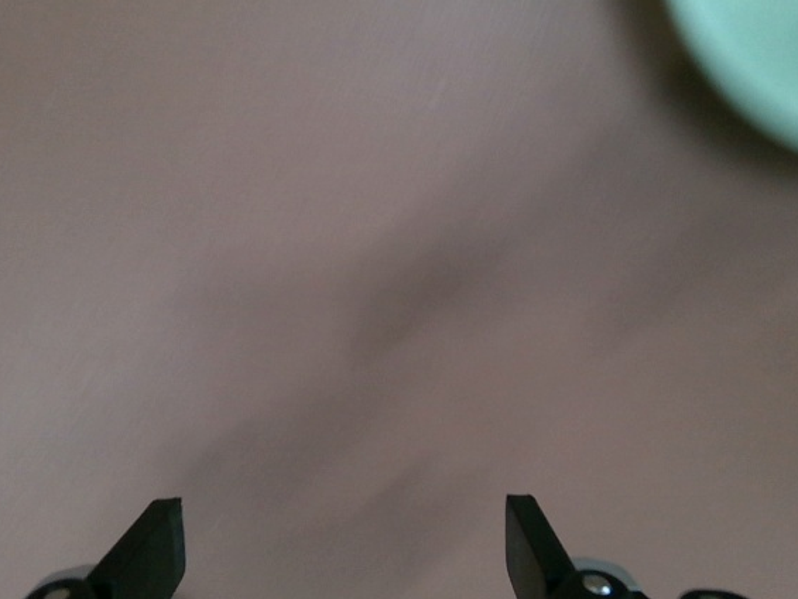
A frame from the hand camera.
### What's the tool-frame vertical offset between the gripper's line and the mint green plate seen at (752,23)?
up by 15.6 cm

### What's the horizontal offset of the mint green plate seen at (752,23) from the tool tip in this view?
right by 14.3 cm

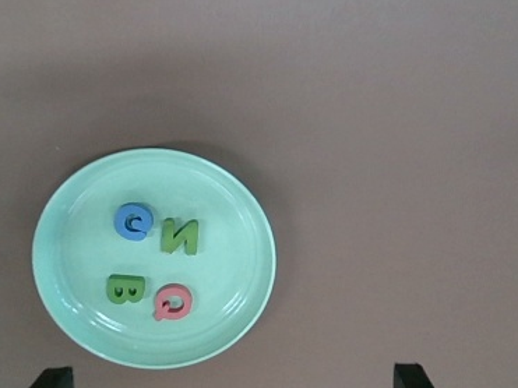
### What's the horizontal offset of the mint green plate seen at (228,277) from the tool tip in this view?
left by 2.3 cm

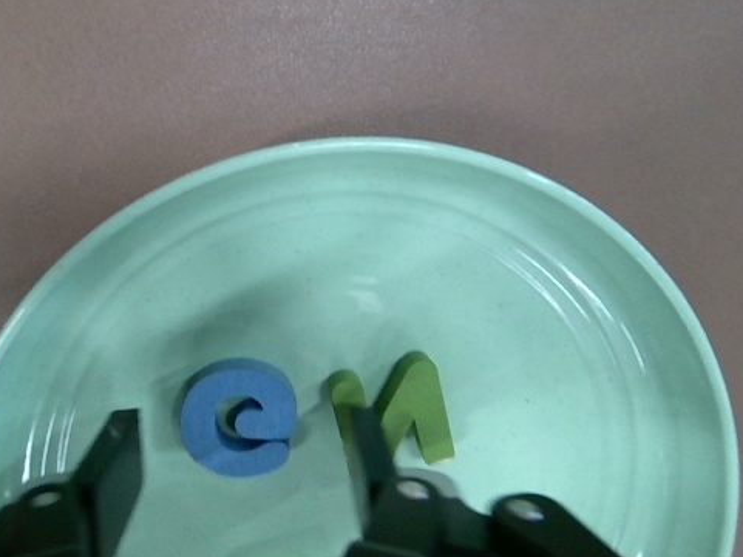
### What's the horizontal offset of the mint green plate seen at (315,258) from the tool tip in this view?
right by 1.9 cm

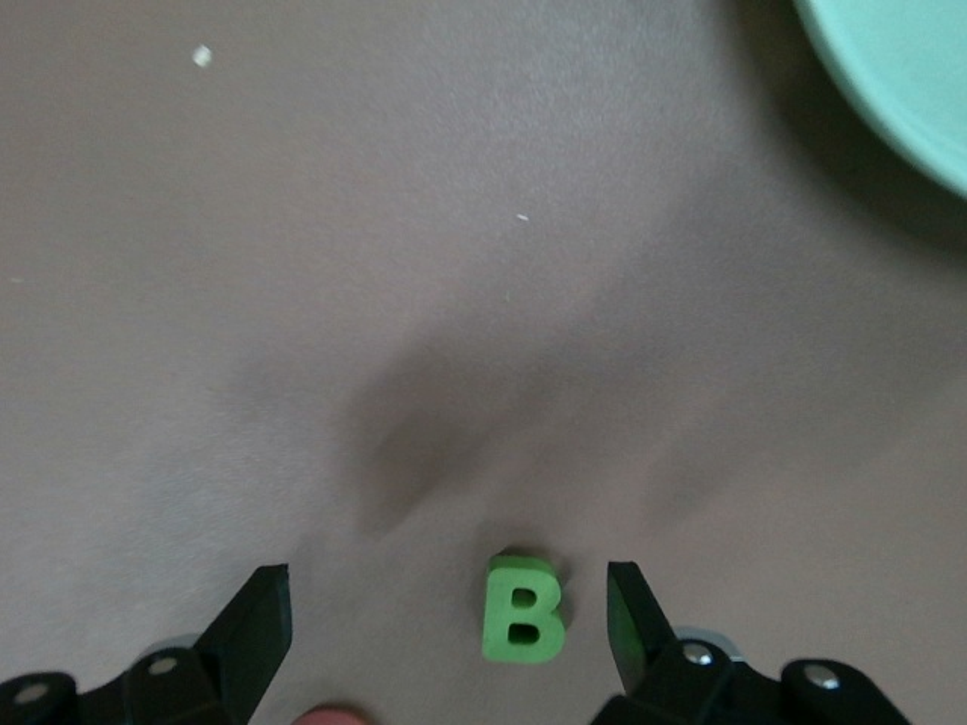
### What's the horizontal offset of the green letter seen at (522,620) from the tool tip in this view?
right by 2.2 cm

